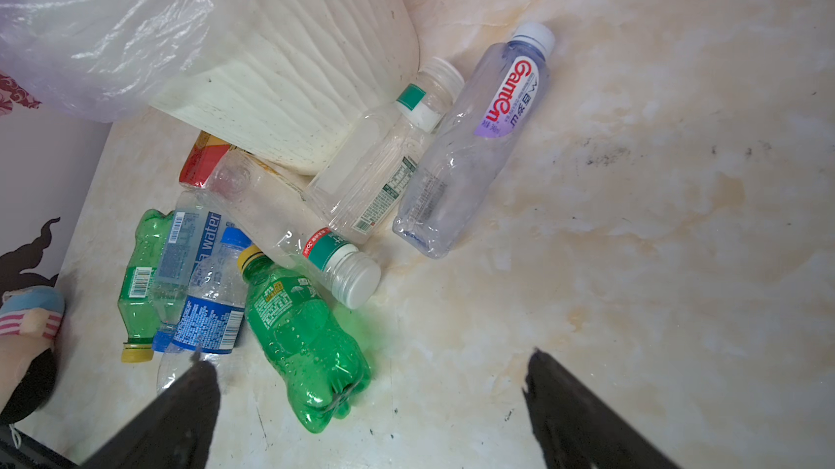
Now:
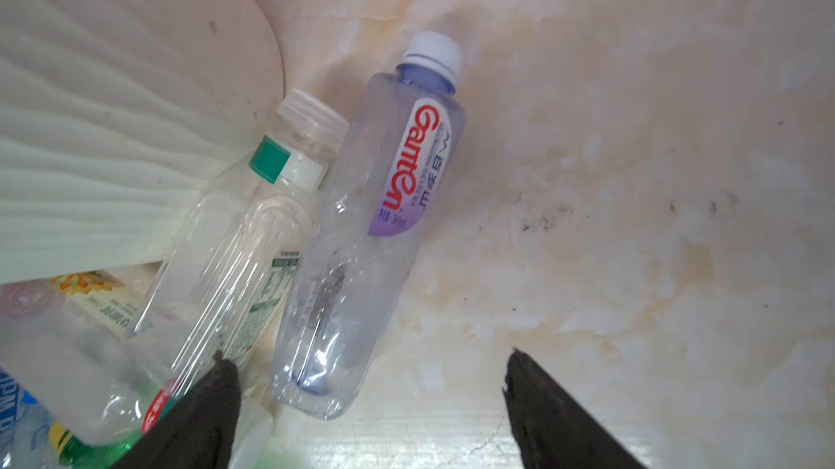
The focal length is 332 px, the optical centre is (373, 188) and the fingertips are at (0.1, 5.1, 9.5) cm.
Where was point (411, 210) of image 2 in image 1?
[504, 124]
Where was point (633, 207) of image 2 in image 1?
[680, 150]
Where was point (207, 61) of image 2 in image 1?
[386, 33]
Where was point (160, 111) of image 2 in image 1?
[362, 50]
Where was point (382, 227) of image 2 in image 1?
[483, 131]
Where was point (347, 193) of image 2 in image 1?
[461, 113]
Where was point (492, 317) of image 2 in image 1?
[555, 222]
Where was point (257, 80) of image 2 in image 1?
[405, 56]
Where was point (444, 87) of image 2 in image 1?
[537, 55]
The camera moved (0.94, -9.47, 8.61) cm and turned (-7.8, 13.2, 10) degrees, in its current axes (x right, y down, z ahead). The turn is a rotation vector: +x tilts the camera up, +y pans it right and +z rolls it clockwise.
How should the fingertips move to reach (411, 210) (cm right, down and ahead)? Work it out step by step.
Same point in image 1: (504, 124)
Lens distortion: small
With the camera's turn undone = (504, 124) rotated by (7.8, -13.2, -10) degrees = (409, 66)
Disparity in y = 66 - 210 = -144 px
Pixels from centre = 66 - 188 = -122 px
Depth = (focal length · move down - pixels from centre · move ahead) / disparity = (332 · (-9.47) - (-122) · 8.61) / (-144) = (-3144.04 - (-1050.42)) / (-144) = -2093.62 / (-144) = 14.5 cm
Right of the camera = (x - centre x) · depth / focal length = (411 - 373) · 14.5 / 332 = 1.7 cm
Down from the camera = (y - centre y) · depth / focal length = (210 - 188) · 14.5 / 332 = 1.0 cm
Offset = (right, down, depth) - fingertips = (1.7, 1.0, 14.5) - (0.1, 5.1, 9.5) = (1.6, -4.1, 5.0) cm
Between the fingers? no
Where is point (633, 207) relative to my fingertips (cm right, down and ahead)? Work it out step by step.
Same point in image 1: (680, 150)
Lens distortion: small
With the camera's turn undone = (680, 150) rotated by (7.8, -13.2, -10) degrees = (556, 72)
Disparity in y = 72 - 207 = -135 px
Pixels from centre = 72 - 188 = -116 px
Depth = (focal length · move down - pixels from centre · move ahead) / disparity = (332 · (-9.47) - (-116) · 8.61) / (-135) = (-3144.04 - (-998.76)) / (-135) = -2145.28 / (-135) = 15.9 cm
Right of the camera = (x - centre x) · depth / focal length = (633 - 373) · 15.9 / 332 = 12.5 cm
Down from the camera = (y - centre y) · depth / focal length = (207 - 188) · 15.9 / 332 = 0.9 cm
Offset = (right, down, depth) - fingertips = (12.5, 0.9, 15.9) - (0.1, 5.1, 9.5) = (12.4, -4.2, 6.4) cm
Between the fingers? no
